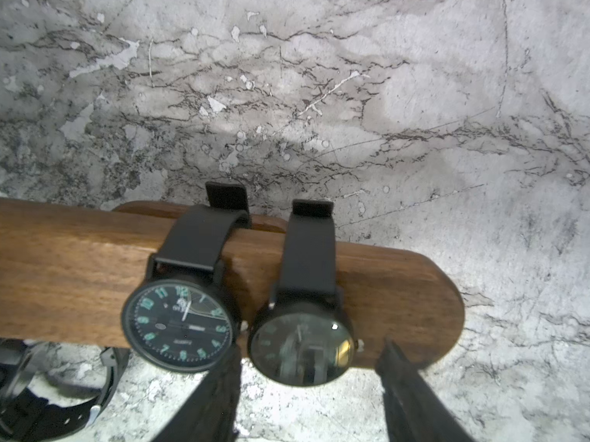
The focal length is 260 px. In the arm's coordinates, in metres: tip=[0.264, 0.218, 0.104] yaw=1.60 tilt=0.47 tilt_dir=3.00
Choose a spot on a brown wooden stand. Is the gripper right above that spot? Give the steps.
Brown wooden stand: pixel (48, 264)
Spot straight below the gripper: (314, 361)
Offset right in the picture ≈ -0.095 m
Offset up in the picture ≈ 0.033 m
Picture right, in the arm's axes = (cos(yaw), sin(yaw)) = (cos(1.60), sin(1.60)) = (-0.029, 1.000)
Picture up, in the arm's axes = (-sin(yaw), cos(yaw)) = (-1.000, -0.029)
Move = offset right × picture right + offset up × picture up = -0.095 × (-0.029, 1.000) + 0.033 × (-1.000, -0.029) = (-0.030, -0.096) m
New position = tip + move = (0.264, 0.218) + (-0.030, -0.096) = (0.234, 0.122) m
Distance to move = √((-0.030)² + (-0.096)²) = 0.101 m
Lined up (within 0.02 m)? 0.101 ≥ 0.02, so no
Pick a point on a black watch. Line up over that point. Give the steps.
Black watch: pixel (17, 421)
Spot straight below the gripper: (314, 361)
Offset right in the picture ≈ -0.169 m
Offset up in the picture ≈ -0.066 m
Picture right, in the arm's axes = (cos(yaw), sin(yaw)) = (cos(1.60), sin(1.60)) = (-0.029, 1.000)
Picture up, in the arm's axes = (-sin(yaw), cos(yaw)) = (-1.000, -0.029)
Move = offset right × picture right + offset up × picture up = -0.169 × (-0.029, 1.000) + (-0.066) × (-1.000, -0.029) = (0.071, -0.167) m
New position = tip + move = (0.264, 0.218) + (0.071, -0.167) = (0.335, 0.051) m
Distance to move = √(0.071² + (-0.167)²) = 0.181 m
Already lined up (within 0.02 m)? 0.181 ≥ 0.02, so no
